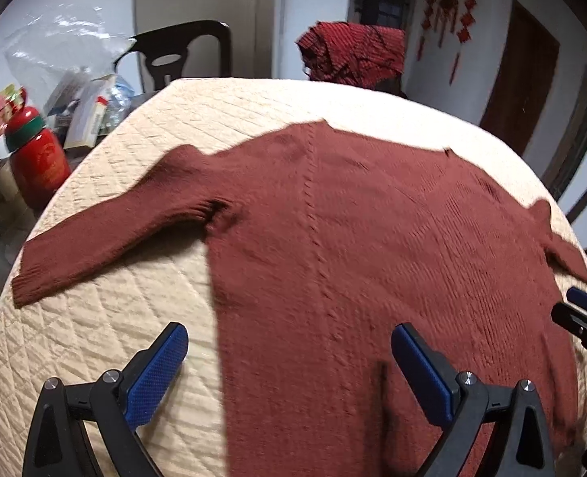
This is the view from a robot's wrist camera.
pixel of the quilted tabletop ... 122,337
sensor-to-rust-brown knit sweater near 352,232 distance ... 17.4 centimetres
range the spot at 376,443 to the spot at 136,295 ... 16.2 centimetres
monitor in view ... nope
